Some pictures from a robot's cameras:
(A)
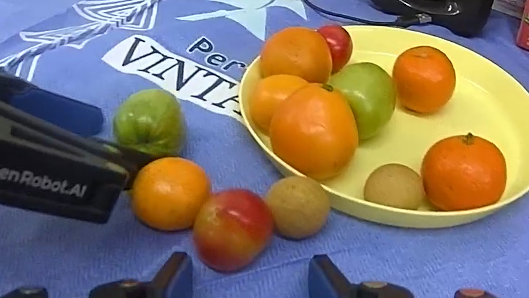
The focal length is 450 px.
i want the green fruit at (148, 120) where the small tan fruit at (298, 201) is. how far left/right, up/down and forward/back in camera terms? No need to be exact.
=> 66 mm right, 34 mm down, 26 mm back.
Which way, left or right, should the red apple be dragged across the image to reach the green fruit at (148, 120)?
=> Left.
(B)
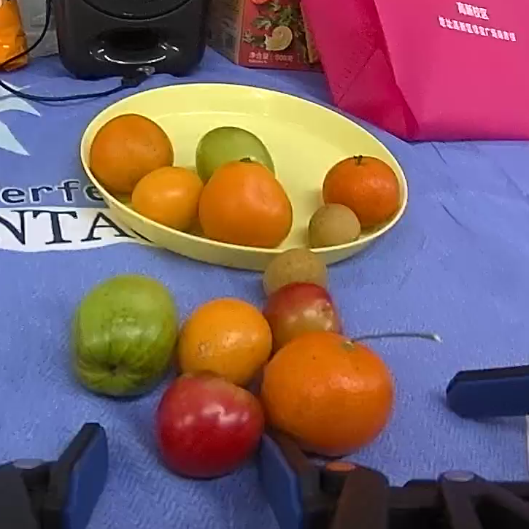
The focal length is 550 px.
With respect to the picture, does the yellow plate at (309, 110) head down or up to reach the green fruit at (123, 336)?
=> Down.
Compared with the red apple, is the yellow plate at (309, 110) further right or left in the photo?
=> Right.
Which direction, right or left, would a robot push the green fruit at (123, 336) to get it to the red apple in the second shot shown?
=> Right.
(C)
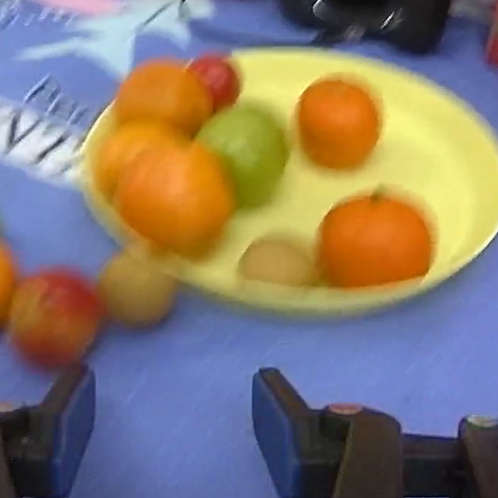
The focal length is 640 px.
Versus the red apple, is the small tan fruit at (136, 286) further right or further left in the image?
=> Right.
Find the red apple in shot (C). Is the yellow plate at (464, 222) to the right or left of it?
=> Right.
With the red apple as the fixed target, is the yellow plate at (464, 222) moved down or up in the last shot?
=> Down.
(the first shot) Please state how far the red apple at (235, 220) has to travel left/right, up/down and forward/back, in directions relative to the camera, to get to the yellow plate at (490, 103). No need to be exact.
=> 166 mm right, 58 mm up, 102 mm forward.
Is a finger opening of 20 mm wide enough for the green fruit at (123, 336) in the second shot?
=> No.
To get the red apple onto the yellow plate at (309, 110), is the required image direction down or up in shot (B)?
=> Up.
